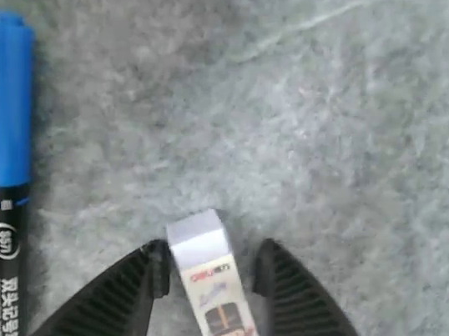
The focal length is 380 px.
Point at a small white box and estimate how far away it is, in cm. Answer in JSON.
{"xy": [199, 243], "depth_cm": 10.8}
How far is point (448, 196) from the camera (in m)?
0.12
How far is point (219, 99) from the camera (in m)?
0.10
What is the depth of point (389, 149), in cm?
11.5
